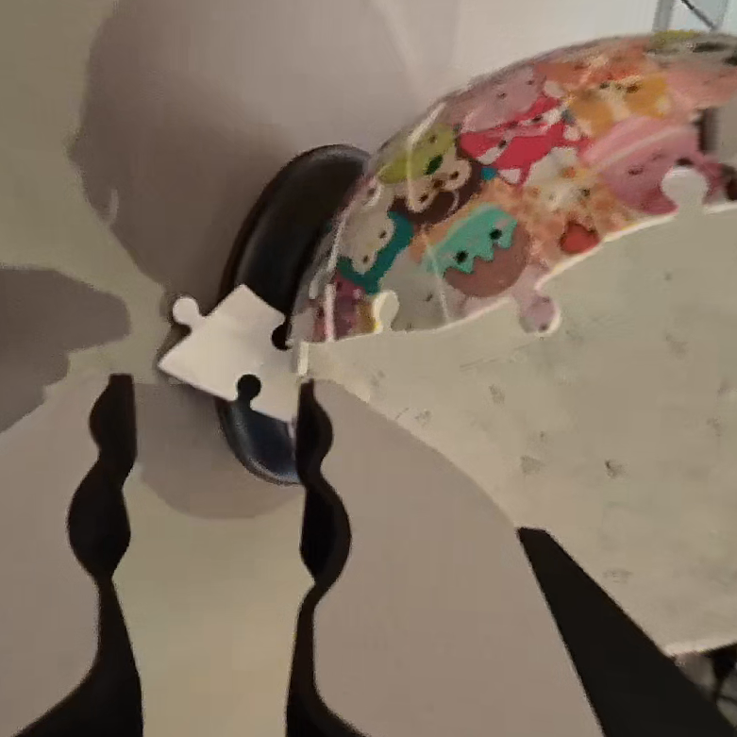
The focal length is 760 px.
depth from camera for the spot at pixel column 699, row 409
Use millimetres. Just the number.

129

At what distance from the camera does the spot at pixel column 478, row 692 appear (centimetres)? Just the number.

7.3

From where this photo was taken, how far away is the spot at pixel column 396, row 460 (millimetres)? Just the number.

106

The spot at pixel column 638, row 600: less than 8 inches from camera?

Yes.

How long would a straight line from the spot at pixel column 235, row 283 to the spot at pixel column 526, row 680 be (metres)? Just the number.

0.116

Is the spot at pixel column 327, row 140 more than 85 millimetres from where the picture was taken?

Yes.

